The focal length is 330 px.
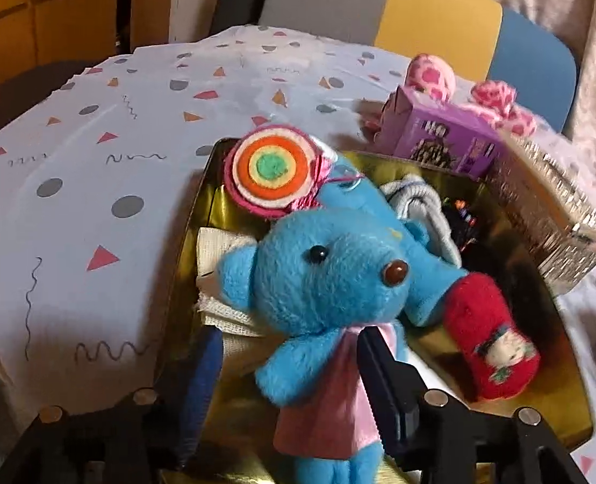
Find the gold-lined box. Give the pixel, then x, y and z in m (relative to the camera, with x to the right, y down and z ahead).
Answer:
[554,387], at (0.199, 0.111, 0.178)

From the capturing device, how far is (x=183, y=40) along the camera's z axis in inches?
47.03

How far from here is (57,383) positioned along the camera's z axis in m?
0.15

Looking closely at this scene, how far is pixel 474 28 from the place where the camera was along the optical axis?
75.1cm

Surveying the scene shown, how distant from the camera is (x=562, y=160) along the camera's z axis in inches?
21.82

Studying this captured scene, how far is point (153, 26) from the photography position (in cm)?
101.1

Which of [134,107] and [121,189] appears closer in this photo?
[121,189]

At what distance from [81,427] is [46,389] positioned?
13.8cm

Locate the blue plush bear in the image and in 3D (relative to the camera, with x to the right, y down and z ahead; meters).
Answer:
[329, 301], at (0.012, 0.022, 0.120)

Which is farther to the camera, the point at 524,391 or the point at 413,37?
the point at 413,37

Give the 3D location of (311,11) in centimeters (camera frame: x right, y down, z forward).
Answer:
(4.6, -70.3, 82.8)

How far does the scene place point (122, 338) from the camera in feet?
0.59

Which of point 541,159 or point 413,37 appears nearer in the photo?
point 541,159

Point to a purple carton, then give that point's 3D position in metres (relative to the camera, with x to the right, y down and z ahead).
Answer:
[442, 135], at (0.141, -0.104, 0.288)

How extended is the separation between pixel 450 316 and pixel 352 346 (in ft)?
0.36

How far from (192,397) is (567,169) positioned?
2.661 feet

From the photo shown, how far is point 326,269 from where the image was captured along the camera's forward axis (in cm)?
12.3

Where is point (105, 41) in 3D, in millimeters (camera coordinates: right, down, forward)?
(-626, -665, 798)

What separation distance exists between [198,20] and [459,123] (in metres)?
1.31

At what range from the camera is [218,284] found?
138 mm
